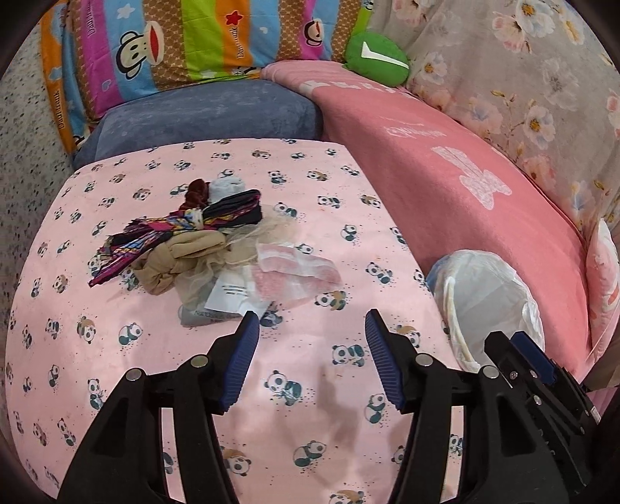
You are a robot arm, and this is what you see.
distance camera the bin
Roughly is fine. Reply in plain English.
The range from the camera to the bin is 38 cm.

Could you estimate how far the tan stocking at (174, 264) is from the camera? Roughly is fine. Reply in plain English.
In camera coordinates, the tan stocking at (174, 264) has a depth of 21 cm.

